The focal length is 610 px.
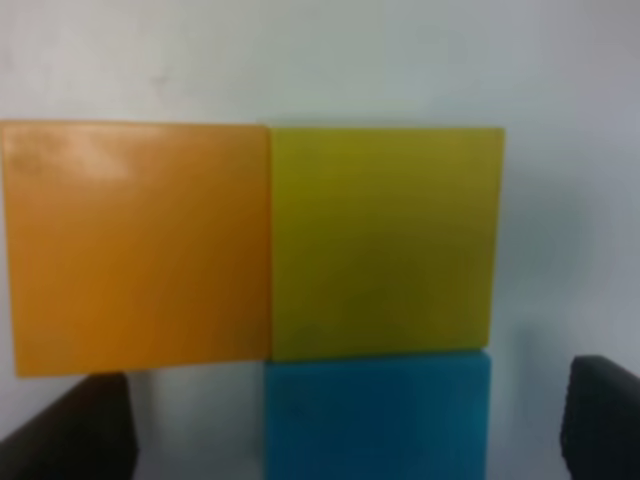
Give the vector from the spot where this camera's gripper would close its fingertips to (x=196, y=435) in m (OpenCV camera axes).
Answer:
(-0.031, 0.014, 0.019)

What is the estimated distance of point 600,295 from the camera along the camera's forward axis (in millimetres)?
156

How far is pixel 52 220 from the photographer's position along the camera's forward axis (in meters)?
0.09

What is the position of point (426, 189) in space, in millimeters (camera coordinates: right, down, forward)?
(18, -9, 104)

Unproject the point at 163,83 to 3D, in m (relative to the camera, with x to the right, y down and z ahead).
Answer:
(-0.033, -0.033, 0.128)

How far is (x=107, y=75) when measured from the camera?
0.412 ft

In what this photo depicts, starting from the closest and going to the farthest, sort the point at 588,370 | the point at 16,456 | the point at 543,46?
the point at 16,456 < the point at 588,370 < the point at 543,46

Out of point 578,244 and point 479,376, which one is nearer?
point 479,376

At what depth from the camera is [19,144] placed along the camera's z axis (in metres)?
0.09

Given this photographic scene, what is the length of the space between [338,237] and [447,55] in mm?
61

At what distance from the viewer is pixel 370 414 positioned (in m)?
0.11

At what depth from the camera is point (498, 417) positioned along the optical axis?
15.5 cm

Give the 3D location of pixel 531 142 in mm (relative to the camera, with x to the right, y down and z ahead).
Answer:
(50, -23, 147)

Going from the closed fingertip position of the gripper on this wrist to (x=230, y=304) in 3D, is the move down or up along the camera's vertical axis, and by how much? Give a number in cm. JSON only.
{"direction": "up", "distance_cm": 1.9}

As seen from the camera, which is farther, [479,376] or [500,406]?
[500,406]

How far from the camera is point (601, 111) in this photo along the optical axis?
5.87 inches

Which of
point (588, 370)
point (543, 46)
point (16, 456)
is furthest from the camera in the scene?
point (543, 46)

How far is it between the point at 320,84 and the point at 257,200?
46mm

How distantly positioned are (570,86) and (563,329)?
6.0 centimetres

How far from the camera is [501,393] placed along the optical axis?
155mm

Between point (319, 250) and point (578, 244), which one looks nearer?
point (319, 250)

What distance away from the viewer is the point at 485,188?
0.348 ft

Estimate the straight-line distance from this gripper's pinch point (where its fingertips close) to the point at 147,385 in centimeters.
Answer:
4.4

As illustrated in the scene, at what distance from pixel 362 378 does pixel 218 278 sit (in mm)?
30

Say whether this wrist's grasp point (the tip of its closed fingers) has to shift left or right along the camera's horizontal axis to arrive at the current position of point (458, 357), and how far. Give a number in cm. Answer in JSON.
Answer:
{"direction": "right", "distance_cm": 2.2}

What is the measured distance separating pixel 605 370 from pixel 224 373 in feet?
0.26

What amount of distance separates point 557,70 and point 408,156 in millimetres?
65
